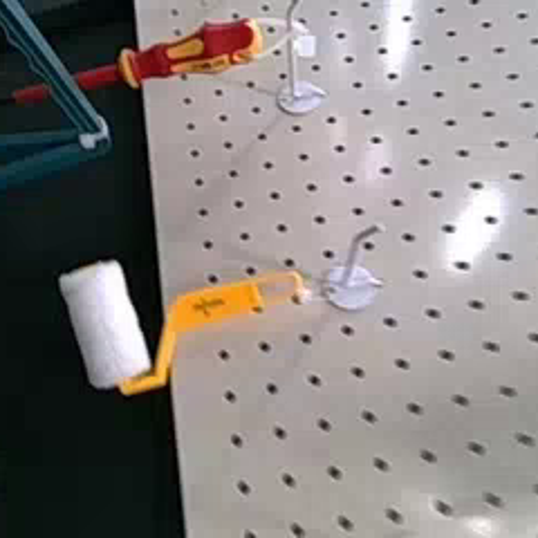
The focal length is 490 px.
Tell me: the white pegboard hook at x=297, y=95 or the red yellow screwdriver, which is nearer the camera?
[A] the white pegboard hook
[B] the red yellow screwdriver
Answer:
B
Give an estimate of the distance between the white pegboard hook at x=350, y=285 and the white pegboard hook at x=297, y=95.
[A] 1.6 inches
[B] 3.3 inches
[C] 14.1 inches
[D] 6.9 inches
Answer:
D
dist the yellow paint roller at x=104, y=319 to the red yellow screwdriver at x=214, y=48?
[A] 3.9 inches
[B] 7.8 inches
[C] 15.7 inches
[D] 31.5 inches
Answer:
B
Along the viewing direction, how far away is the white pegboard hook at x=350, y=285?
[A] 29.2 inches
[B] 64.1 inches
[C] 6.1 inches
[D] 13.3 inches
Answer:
D
